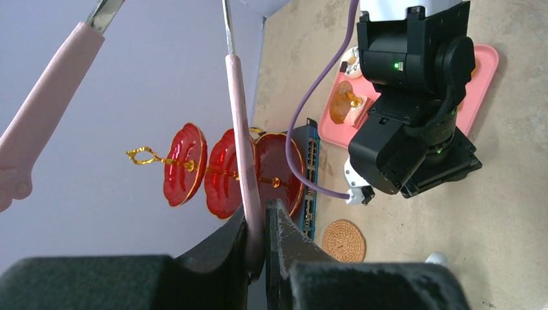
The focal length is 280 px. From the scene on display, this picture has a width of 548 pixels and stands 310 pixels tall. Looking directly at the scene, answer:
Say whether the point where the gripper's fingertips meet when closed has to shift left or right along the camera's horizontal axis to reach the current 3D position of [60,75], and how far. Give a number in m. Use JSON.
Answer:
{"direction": "left", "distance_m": 0.088}

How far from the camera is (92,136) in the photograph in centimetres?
64.7

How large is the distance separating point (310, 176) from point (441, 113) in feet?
1.30

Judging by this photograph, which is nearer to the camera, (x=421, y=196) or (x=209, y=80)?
(x=421, y=196)

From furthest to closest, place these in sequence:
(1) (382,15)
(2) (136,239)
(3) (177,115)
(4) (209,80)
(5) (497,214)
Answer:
(4) (209,80) → (3) (177,115) → (2) (136,239) → (5) (497,214) → (1) (382,15)

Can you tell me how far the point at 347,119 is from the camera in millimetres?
572

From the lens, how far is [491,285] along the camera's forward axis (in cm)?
36.5

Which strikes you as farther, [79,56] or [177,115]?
[177,115]

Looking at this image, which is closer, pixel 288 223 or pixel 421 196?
pixel 288 223

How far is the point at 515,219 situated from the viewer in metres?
0.36

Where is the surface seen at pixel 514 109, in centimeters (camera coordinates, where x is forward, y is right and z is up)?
(38.6, 33.2, 6.8)

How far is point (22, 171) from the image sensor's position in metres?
0.12

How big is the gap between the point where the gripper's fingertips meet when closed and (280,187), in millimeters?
514

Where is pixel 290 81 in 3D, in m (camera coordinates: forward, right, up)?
(0.788, 0.035, 0.218)

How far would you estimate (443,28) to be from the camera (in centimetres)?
20.7

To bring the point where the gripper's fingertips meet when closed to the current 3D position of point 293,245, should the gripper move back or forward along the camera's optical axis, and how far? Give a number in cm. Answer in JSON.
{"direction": "back", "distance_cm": 6.4}

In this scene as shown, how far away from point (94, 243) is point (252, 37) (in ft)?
2.53

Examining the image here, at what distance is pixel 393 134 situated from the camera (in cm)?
24.5

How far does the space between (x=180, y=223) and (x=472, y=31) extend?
0.77 metres

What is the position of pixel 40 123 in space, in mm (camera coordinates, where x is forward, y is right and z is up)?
(121, -105, 15)

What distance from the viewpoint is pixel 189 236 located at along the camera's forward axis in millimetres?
769

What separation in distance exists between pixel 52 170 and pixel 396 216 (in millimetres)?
709

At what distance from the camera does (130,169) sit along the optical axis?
69.3 centimetres

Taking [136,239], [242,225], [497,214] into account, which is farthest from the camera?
[136,239]

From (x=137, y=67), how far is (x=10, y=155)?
69.4 centimetres

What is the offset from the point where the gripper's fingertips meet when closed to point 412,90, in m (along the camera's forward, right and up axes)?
(0.093, 0.125, 0.083)

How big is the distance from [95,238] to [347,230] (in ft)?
1.85
